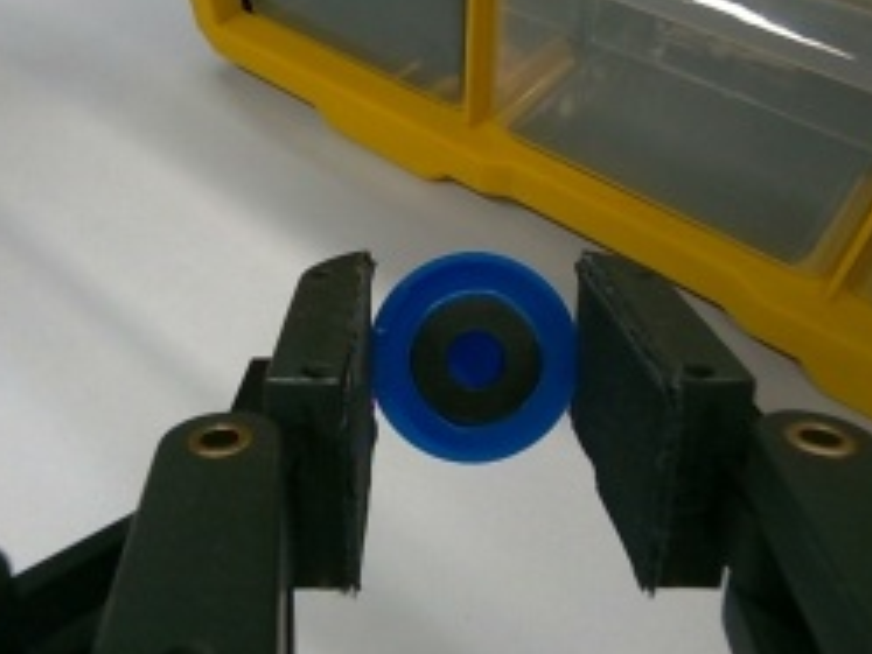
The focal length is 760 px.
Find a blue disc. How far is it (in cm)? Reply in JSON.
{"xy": [478, 278], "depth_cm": 8.7}
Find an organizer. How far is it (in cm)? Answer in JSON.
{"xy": [684, 64], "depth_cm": 19.9}
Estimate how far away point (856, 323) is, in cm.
19.8
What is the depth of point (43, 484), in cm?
20.1
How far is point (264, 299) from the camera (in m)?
0.241
